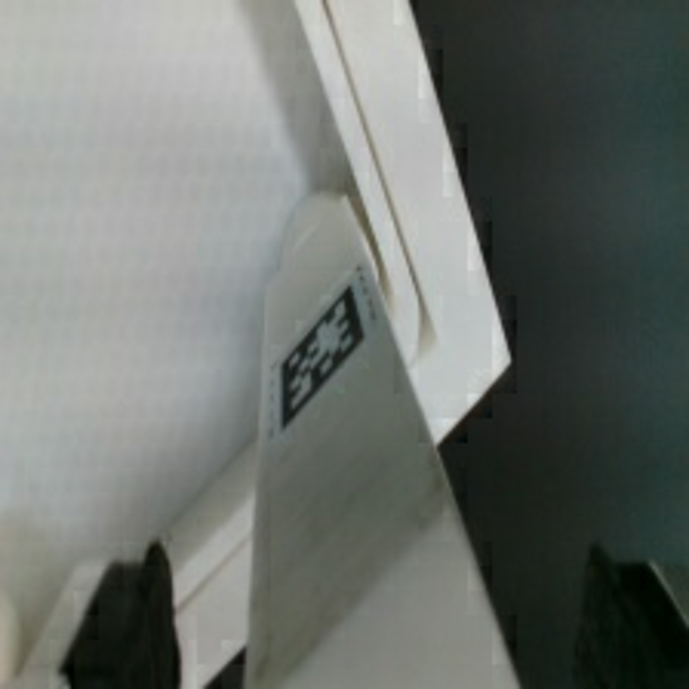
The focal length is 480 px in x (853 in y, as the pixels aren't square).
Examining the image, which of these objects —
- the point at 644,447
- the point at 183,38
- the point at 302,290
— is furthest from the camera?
the point at 644,447

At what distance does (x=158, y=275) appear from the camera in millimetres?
178

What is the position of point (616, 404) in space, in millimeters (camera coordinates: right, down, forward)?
(117, 16, 214)

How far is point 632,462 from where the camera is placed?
8.71 inches

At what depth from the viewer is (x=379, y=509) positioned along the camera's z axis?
66mm

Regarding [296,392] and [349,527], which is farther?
[296,392]

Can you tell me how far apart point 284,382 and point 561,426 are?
150 mm

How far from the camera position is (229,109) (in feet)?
0.556

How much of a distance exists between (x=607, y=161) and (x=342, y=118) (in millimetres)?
111

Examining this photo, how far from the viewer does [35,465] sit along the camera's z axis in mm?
186

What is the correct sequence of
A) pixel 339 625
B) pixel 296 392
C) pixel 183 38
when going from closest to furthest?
1. pixel 339 625
2. pixel 296 392
3. pixel 183 38

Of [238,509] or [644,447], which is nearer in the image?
[238,509]

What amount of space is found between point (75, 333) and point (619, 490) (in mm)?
232

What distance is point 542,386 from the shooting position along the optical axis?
208mm

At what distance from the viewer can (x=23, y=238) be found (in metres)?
0.170

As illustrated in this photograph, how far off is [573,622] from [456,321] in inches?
5.02

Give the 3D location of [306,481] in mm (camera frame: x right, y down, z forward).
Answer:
(-7, 14, 82)

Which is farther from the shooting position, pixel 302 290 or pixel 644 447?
pixel 644 447

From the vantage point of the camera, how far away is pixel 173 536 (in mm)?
193

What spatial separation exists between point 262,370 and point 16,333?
0.112m

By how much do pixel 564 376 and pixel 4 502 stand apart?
228 millimetres

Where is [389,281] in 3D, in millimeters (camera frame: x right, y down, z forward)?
(13, -11, 162)

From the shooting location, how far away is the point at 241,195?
176 millimetres
